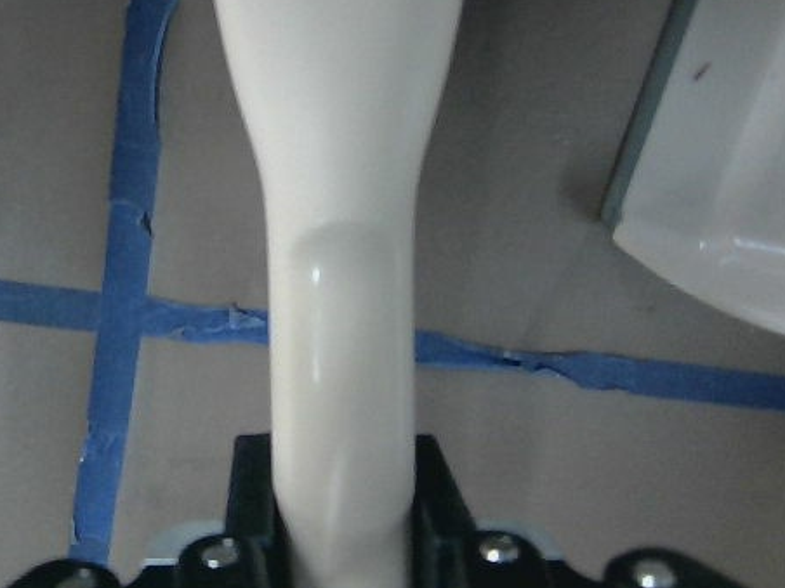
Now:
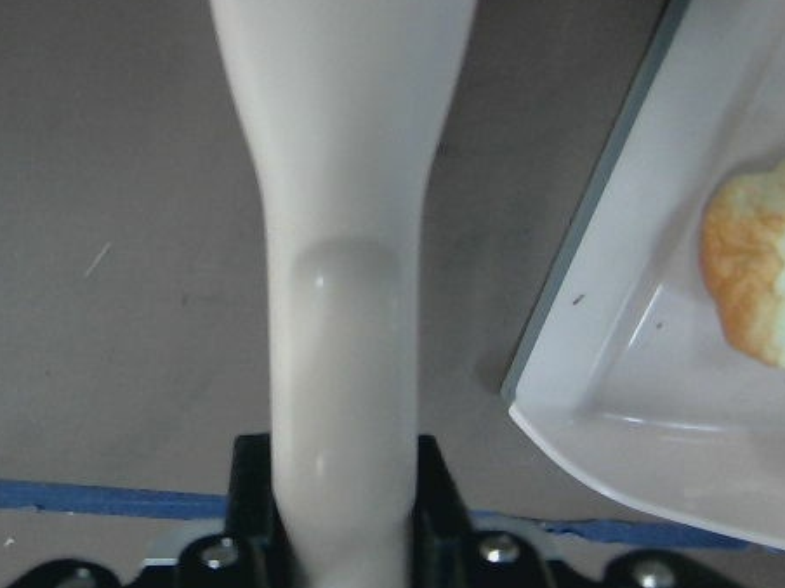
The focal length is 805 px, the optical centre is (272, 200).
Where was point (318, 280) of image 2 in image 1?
moved
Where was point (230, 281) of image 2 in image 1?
out of view
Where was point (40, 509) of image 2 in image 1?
out of view
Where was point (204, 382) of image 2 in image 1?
[11, 114]
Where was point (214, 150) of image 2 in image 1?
out of view
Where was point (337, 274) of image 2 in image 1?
moved
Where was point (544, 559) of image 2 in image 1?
on the gripper
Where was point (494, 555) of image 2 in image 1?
on the gripper
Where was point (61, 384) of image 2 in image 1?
out of view
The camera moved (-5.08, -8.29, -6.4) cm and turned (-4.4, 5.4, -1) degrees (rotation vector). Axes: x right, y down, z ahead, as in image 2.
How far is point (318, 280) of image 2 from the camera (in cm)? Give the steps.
Match in image 1: it moved, so can't triangulate
Depth by eye ~ 11.9 cm
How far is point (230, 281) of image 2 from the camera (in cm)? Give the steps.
Match in image 1: out of view, so can't triangulate
Depth by eye ~ 21.5 cm
